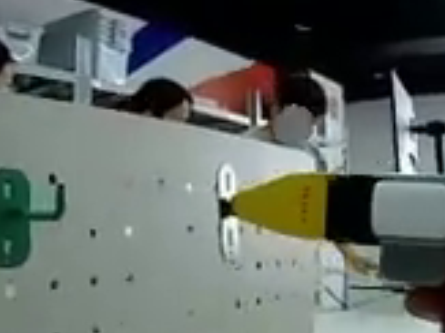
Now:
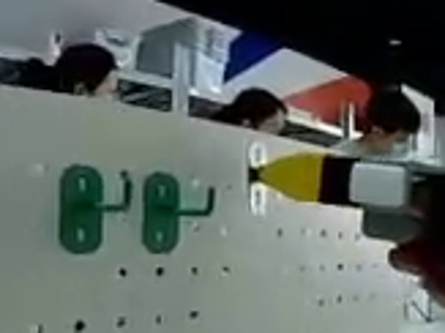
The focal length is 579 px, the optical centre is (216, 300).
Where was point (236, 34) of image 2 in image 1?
[141, 24]
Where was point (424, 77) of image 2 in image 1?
[332, 63]
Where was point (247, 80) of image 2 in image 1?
[152, 70]
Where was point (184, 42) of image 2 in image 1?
[86, 34]
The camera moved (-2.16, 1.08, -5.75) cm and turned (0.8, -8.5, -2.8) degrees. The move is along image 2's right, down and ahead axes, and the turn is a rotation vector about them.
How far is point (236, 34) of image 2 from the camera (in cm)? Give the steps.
In image 1: (141, 24)
Lens distortion: too large to triangulate
Estimated depth ≈ 392.6 cm
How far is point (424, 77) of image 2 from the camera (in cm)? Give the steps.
In image 1: (332, 63)
Lens distortion: too large to triangulate
Estimated depth ≈ 465.9 cm
